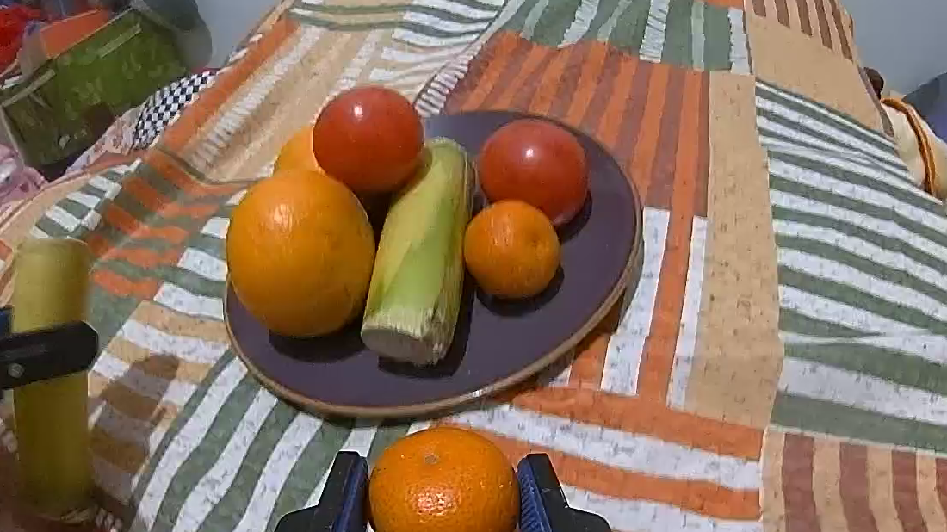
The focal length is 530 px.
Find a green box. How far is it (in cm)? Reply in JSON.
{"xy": [96, 86], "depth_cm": 111.1}
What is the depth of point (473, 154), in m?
0.271
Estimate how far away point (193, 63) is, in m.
1.429
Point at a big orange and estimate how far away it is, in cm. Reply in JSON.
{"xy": [300, 251], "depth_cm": 18.3}
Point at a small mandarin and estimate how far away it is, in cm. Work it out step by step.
Location: (511, 247)
Edge pixels: (511, 200), (511, 300)
Span in pixels = 300 - 200 = 100 px
Actual span ~ 3.9 cm
Depth = focal length * actual span / span in pixels = 530 * 3.9 / 100 = 20.7 cm
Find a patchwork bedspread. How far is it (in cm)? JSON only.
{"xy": [875, 254], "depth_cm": 19.1}
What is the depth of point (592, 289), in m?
0.192
